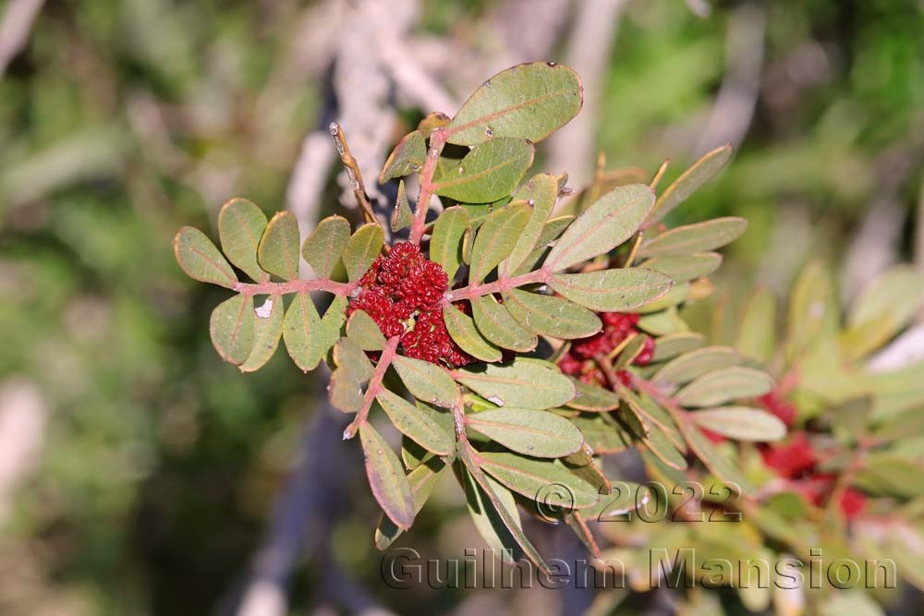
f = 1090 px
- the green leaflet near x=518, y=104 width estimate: 1.4 cm
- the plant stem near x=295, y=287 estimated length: 2.2 cm
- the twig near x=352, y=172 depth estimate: 18.8 cm
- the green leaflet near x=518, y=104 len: 2.5 cm
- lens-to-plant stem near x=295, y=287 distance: 18.9 cm
